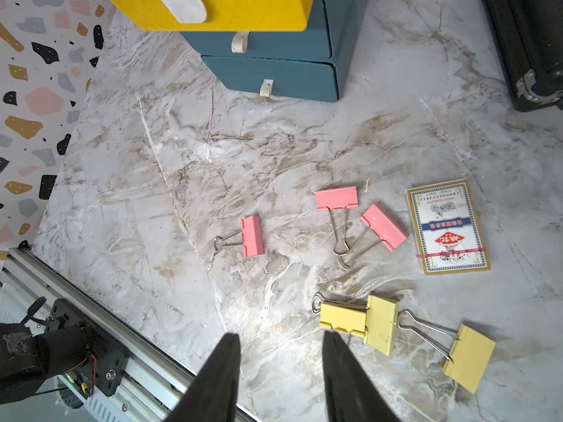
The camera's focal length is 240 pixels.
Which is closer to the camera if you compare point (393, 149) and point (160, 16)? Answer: point (160, 16)
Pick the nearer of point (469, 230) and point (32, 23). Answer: point (469, 230)
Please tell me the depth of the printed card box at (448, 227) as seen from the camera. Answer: approx. 24.7 centimetres
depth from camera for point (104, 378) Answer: approx. 37.7 centimetres
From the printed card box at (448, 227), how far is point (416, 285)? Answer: approx. 6.8 centimetres
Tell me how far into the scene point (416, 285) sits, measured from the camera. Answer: approx. 26.5 centimetres
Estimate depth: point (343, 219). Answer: approx. 30.1 centimetres
